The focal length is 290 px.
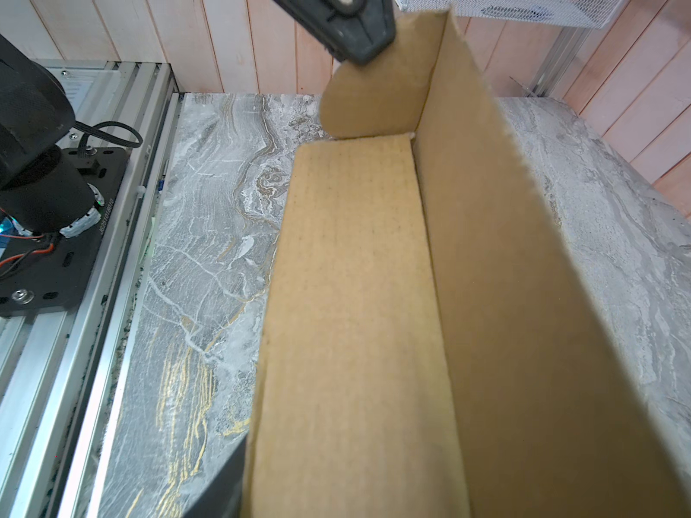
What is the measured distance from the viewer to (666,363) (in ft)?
0.935

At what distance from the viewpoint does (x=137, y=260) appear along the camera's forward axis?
1.025ft

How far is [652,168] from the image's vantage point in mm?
449

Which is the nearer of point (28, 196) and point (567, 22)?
point (28, 196)

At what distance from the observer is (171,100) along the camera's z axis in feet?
1.523

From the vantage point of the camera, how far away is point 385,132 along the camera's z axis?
0.121 m

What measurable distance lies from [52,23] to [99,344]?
485 mm

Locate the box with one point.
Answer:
[363,314]

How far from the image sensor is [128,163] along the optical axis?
0.359 m

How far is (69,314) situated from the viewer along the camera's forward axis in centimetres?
25.7

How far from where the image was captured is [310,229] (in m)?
0.097

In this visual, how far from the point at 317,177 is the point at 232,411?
7.81 inches

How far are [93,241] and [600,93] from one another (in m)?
0.793

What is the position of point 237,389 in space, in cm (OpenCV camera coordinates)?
(-8.6, 9.7, 23.7)

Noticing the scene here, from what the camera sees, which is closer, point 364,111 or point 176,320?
point 364,111

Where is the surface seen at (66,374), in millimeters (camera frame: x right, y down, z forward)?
(-218, 85, 234)

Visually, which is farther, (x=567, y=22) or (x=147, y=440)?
(x=567, y=22)

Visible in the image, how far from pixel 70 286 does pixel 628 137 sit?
785 millimetres
